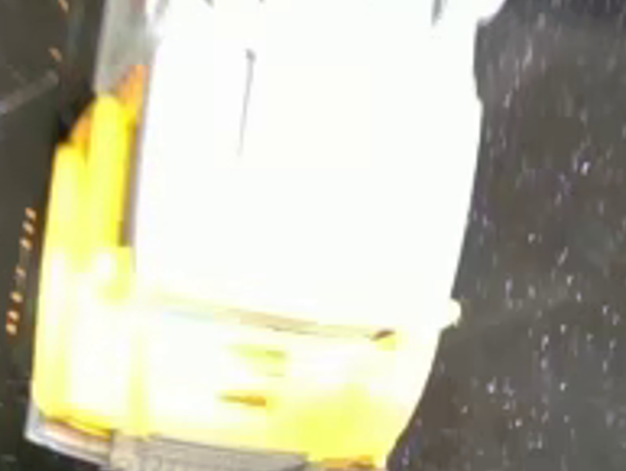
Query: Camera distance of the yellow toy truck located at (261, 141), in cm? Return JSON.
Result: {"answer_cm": 12.0}
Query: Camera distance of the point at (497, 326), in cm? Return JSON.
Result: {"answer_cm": 20.1}
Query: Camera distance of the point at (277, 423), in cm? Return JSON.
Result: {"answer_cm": 14.1}
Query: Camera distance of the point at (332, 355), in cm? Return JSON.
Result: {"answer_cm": 13.6}
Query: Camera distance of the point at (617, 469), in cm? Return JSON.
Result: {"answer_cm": 20.0}
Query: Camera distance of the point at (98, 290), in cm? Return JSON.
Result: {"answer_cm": 13.3}
